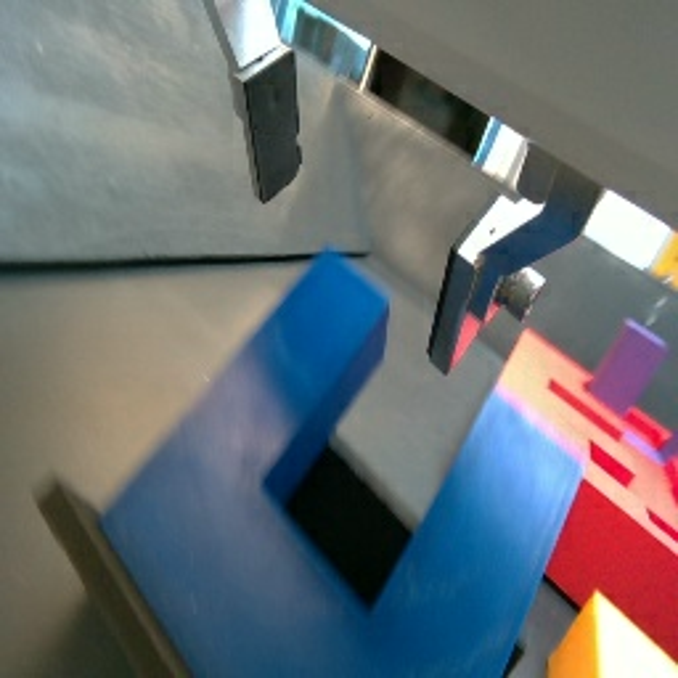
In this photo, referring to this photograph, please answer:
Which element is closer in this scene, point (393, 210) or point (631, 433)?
point (631, 433)

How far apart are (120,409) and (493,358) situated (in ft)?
1.433

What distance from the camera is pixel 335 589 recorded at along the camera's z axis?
10.4 cm

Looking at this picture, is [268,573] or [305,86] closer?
[268,573]

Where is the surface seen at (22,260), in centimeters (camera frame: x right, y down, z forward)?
(-16.8, -3.2, 22.3)

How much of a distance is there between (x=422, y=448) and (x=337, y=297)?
16.8 centimetres

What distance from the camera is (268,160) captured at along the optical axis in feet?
0.512

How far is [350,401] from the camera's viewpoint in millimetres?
146

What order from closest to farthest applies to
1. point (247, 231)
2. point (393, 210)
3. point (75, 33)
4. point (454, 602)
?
point (454, 602)
point (75, 33)
point (247, 231)
point (393, 210)

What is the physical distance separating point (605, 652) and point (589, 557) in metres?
0.078

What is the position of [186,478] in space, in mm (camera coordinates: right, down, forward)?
(-42, 30, 119)

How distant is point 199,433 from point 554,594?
0.219 metres

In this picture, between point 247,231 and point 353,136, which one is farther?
point 353,136

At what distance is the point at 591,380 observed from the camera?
37.0 centimetres

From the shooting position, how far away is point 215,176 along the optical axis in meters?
0.357

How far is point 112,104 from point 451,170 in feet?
1.354

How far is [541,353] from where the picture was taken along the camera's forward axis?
0.388 metres

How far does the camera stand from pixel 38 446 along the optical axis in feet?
0.519

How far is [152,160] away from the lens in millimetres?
305

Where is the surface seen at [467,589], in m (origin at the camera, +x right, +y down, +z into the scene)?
(0.034, 0.048, 0.104)

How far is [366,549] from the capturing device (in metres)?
0.143

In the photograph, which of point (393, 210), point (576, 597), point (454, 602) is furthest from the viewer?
point (393, 210)

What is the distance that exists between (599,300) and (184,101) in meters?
0.471
